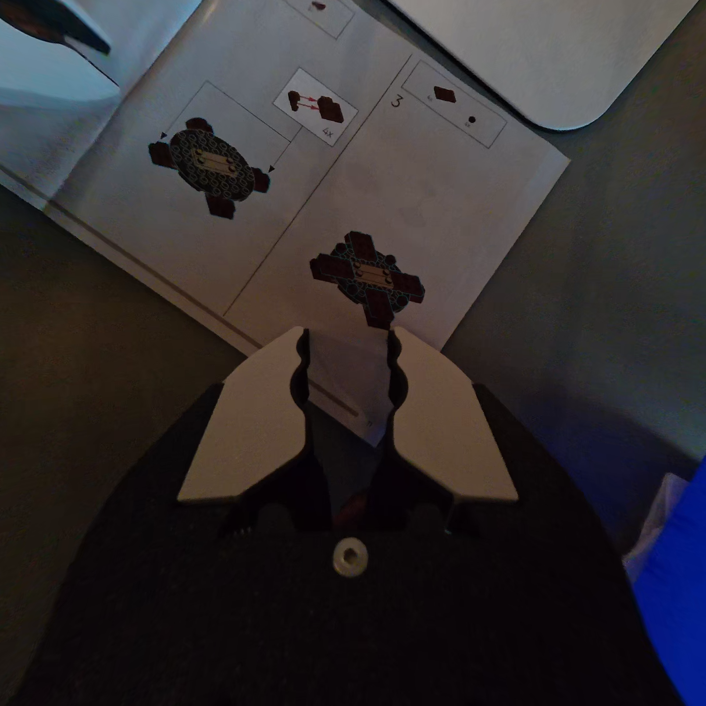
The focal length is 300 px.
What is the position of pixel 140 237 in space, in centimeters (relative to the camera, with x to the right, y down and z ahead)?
(-10.3, -5.6, 14.3)

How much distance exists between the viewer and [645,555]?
5.48 inches

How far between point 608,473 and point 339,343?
148 millimetres

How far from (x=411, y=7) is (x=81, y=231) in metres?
0.196

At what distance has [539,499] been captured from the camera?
6.2cm

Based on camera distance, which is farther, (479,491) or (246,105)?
(246,105)

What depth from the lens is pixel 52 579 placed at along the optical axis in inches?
5.45

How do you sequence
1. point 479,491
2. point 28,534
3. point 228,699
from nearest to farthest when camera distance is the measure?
point 228,699 → point 479,491 → point 28,534

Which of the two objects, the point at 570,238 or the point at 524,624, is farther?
the point at 570,238

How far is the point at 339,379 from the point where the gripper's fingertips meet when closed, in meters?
0.024

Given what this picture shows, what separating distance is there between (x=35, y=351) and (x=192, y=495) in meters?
0.145

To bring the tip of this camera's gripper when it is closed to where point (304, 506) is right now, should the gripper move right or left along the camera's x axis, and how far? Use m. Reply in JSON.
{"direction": "left", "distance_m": 0.022}

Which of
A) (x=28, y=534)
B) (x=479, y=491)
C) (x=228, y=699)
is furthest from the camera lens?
(x=28, y=534)

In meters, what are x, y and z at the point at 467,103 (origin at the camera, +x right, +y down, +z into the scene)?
(0.058, -0.126, 0.149)

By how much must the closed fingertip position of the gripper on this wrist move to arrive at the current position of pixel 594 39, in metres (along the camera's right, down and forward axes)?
(0.123, -0.148, 0.006)

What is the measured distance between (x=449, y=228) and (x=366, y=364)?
0.079 m

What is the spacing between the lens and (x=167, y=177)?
5.68 inches

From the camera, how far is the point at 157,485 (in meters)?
0.064

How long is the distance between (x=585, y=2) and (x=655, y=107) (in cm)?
6.3

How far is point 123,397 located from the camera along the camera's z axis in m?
0.142

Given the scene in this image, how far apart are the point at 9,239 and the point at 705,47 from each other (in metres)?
0.363

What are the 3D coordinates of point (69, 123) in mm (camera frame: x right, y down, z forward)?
(-136, -110, 142)

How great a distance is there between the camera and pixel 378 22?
0.489 ft

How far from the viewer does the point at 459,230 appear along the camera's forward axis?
5.83 inches

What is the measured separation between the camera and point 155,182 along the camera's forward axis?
0.472ft

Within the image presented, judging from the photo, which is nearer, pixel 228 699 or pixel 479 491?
pixel 228 699

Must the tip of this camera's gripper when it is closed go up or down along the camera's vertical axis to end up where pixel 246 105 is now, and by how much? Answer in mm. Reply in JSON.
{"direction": "up", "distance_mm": 112}
